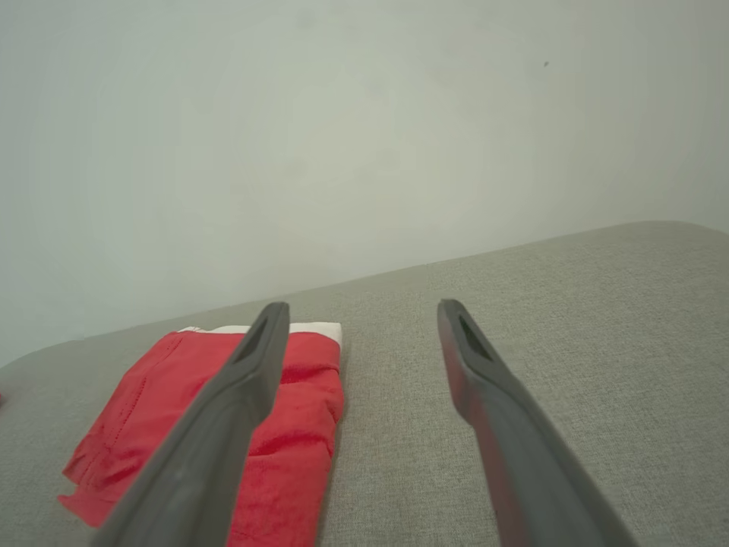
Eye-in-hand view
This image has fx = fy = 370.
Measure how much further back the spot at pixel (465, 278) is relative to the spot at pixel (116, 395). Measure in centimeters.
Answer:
14.7 centimetres
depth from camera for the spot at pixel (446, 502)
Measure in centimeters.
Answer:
19.0 centimetres
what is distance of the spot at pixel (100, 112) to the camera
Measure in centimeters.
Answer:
60.2 centimetres
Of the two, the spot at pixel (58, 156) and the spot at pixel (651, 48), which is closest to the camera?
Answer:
the spot at pixel (651, 48)
